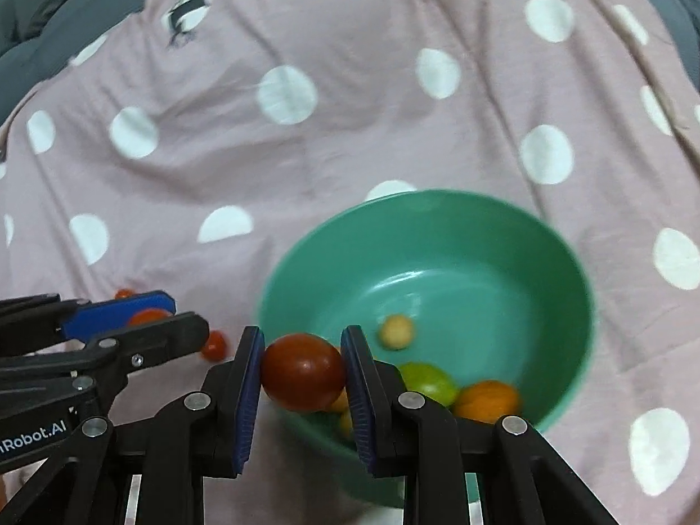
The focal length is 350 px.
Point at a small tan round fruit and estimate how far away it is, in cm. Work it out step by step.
Pixel: (396, 331)
Endpoints: (378, 331), (414, 331)
Size in the image = 414 - 378 = 36 px
True size ~ 2.6 cm
Distance from the camera = focal length * true size / size in the image = 350 * 2.6 / 36 = 25.3 cm
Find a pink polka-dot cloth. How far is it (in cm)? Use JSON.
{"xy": [312, 72], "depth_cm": 36.8}
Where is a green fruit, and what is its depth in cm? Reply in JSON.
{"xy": [427, 380], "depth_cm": 19.0}
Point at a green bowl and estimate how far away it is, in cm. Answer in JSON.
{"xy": [493, 291], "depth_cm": 24.6}
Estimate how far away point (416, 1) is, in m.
0.360
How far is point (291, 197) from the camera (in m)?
0.426
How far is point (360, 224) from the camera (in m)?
0.267
